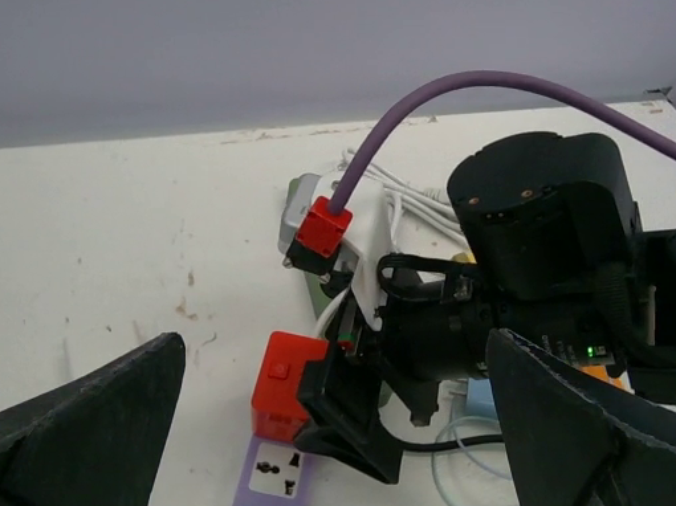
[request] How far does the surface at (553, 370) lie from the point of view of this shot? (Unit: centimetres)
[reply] 10.6
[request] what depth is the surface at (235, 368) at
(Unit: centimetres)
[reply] 44.5
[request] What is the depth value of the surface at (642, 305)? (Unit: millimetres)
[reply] 211
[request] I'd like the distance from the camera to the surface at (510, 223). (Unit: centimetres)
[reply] 20.3
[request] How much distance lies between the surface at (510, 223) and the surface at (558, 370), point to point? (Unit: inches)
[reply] 4.2
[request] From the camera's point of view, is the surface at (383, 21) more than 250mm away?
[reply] yep
